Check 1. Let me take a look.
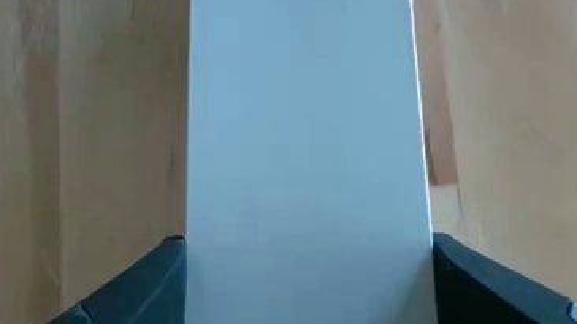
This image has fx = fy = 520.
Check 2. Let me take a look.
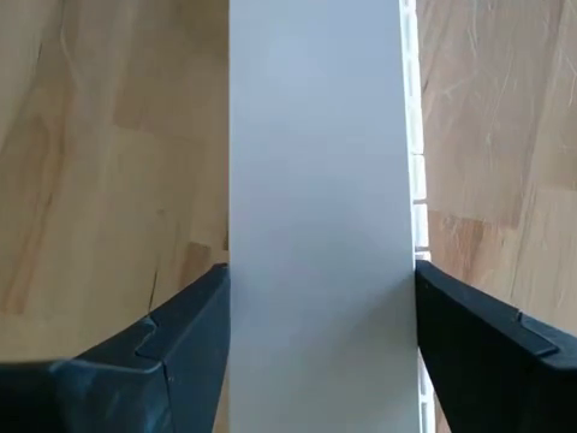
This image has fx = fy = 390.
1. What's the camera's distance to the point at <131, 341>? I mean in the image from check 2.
6.3 cm
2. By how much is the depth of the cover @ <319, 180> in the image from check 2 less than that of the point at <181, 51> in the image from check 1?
7.1 cm
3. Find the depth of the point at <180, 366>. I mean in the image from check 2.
6.3 cm
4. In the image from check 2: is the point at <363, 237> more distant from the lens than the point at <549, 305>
no
